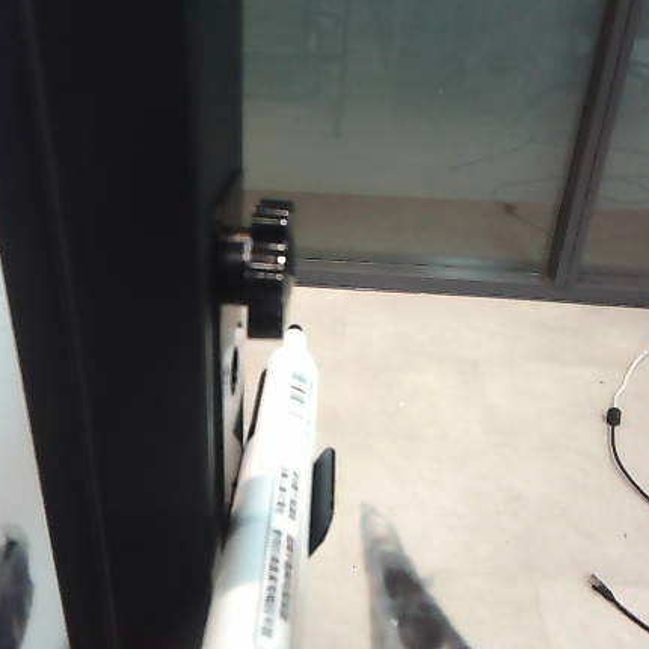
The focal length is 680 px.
Q1. In the image, should the pen near [276, 485] move up or down to reach the black clamp knob near [261, 248]?
A1. up

Q2. Is it necessary for the pen near [276, 485] to move right to become aligned with the motionless gripper?
A2. no

